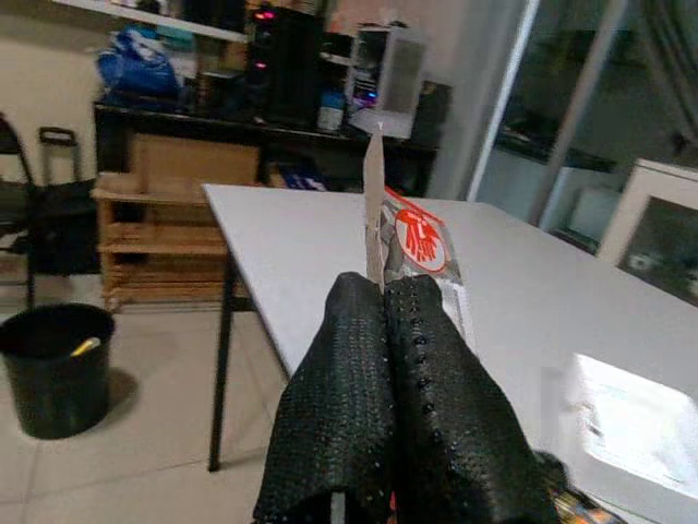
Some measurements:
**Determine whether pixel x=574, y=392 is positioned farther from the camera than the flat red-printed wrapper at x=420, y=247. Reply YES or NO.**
YES

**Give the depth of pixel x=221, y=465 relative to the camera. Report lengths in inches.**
Roughly 43 in from the viewpoint.

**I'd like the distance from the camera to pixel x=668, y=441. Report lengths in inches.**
Looks like 14 in.

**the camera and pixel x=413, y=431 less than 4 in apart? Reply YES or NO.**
YES

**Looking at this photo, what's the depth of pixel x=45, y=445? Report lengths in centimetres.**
Its depth is about 106 cm.

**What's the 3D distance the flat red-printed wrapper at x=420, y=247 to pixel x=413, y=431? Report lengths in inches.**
Close to 4 in.

